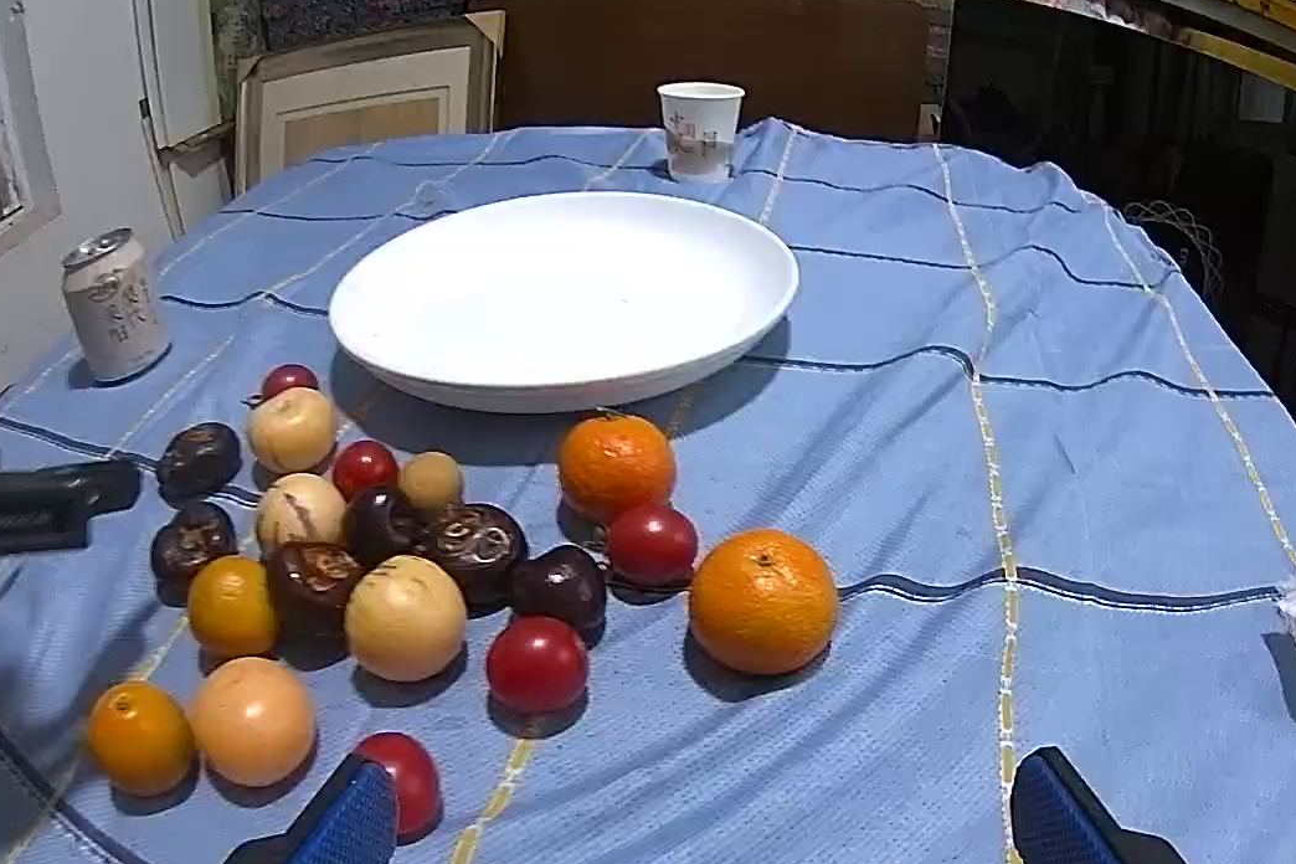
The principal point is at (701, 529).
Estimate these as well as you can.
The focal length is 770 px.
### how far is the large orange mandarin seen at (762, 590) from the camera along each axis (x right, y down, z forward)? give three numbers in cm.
(1.6, 1.4, 22.9)

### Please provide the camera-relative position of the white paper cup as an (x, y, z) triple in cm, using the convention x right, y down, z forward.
(-0.7, -35.5, 56.2)

